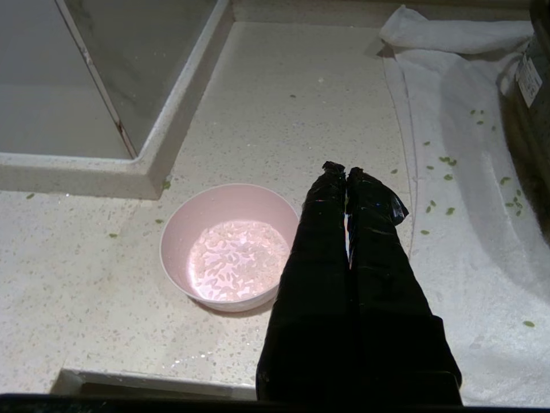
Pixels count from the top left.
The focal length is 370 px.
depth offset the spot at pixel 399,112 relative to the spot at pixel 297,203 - 0.086 m.
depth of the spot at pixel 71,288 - 0.352 m.
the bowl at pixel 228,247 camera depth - 0.364 m.
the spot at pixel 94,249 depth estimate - 0.378 m.
